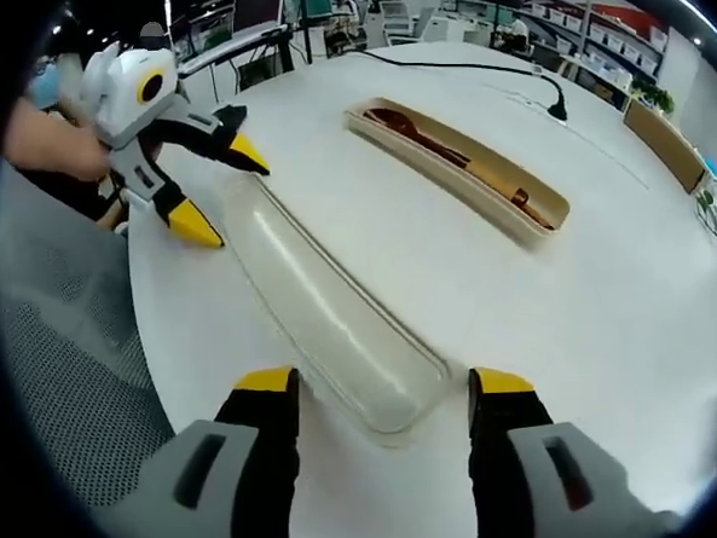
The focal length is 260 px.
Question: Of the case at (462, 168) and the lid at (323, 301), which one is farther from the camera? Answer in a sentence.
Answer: Of the two, the lid at (323, 301) and the case at (462, 168), the farther is the case.

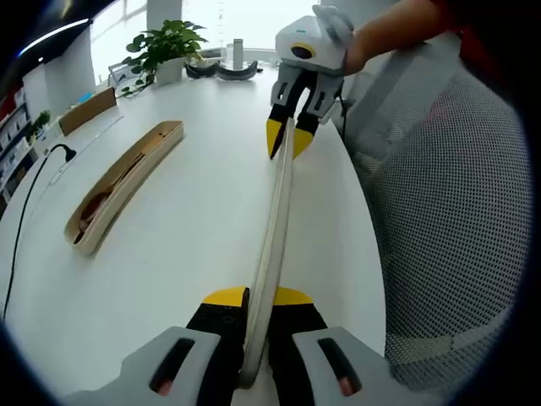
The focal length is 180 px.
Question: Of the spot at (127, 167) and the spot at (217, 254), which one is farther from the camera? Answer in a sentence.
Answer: Of the two, the spot at (217, 254) and the spot at (127, 167), the farther is the spot at (127, 167).

